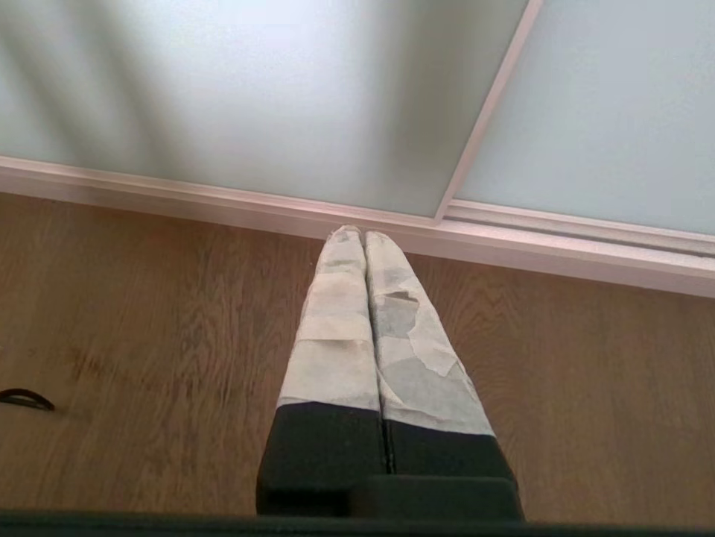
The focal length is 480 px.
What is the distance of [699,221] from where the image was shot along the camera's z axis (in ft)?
2.382

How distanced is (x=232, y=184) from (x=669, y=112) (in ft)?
1.878

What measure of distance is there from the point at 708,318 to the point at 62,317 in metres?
1.100

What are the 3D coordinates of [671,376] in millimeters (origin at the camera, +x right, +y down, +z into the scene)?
(520, 180, 834)

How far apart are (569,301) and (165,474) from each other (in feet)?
2.340

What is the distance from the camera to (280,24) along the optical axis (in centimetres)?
48.2

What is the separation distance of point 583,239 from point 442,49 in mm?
442

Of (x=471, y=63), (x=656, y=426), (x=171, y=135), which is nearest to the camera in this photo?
(x=471, y=63)

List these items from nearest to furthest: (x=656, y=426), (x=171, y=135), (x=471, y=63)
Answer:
(x=471, y=63) < (x=171, y=135) < (x=656, y=426)

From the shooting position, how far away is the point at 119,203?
79.6 cm

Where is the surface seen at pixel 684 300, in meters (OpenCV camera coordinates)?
(0.581, 0.057, 0.900)

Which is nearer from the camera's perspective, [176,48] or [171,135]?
[176,48]

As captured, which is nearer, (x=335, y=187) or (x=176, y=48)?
(x=176, y=48)

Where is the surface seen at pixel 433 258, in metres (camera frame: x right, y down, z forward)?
(0.130, -0.018, 0.861)

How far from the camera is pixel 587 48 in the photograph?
0.478 meters

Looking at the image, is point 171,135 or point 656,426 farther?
point 656,426

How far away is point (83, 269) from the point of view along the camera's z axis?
2.471 feet

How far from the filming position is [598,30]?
0.460 m

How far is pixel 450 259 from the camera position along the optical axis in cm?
86.6

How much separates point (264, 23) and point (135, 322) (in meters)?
0.490

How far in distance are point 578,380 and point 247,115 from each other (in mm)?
660

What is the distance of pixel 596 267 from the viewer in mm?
846

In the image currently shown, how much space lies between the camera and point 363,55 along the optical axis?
50.9 cm
